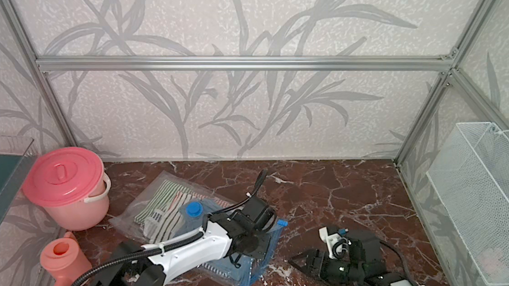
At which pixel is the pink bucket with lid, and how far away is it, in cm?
(72, 184), 91.4 cm
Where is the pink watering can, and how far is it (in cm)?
(64, 257), 85.6 cm
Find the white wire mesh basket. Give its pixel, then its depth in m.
(507, 232), 0.788 m
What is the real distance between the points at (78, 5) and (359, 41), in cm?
75.8
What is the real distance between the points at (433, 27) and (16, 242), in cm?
127.3
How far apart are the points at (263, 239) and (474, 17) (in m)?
0.793
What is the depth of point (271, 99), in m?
1.083
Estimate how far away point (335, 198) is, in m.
1.119
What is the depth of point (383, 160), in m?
1.240
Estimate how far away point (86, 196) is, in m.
0.905
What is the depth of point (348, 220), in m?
1.072
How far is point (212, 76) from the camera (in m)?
1.014
